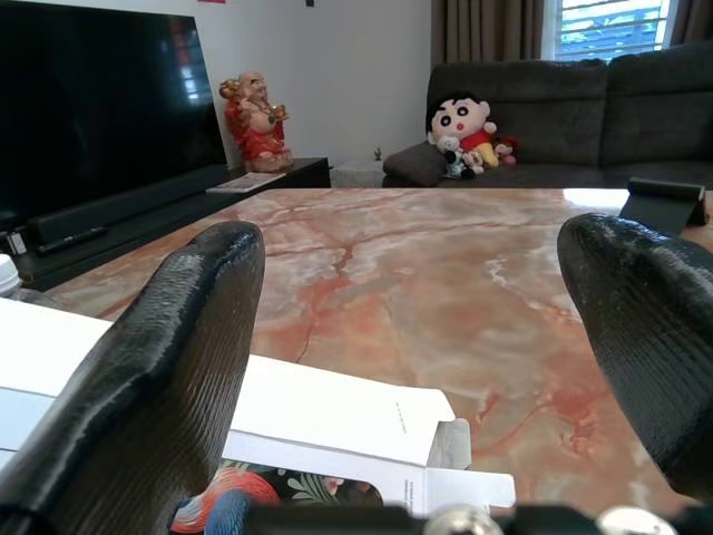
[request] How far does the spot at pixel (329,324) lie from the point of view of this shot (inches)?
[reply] 15.9
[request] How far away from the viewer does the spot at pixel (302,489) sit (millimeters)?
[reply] 184
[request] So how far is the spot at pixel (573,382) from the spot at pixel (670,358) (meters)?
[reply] 0.250
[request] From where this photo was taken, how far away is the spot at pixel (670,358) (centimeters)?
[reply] 6.8
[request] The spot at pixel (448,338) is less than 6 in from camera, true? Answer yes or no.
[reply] No
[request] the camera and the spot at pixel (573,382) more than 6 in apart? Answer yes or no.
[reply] Yes
